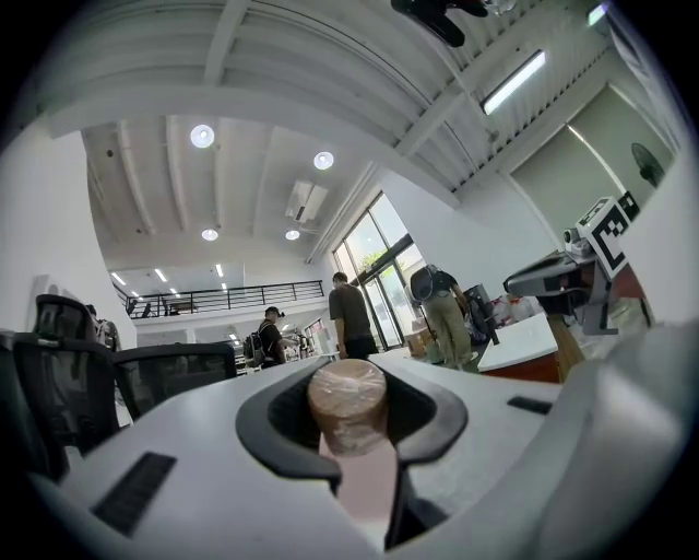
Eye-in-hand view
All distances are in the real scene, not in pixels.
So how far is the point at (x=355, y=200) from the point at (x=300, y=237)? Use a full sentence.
The distance of the point at (x=355, y=200) from the point at (x=300, y=237) is about 124.0 inches.
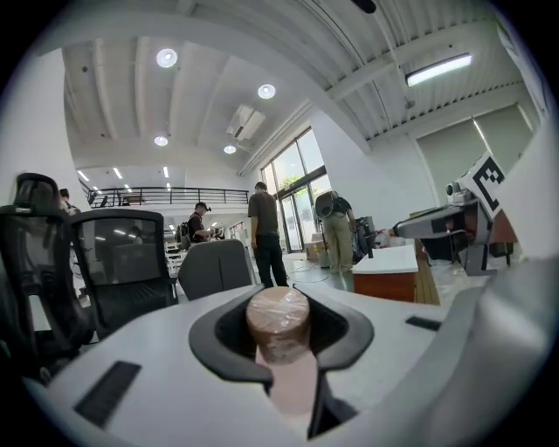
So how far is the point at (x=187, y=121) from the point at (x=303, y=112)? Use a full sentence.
The distance of the point at (x=187, y=121) from the point at (x=303, y=112) is about 179.5 inches.
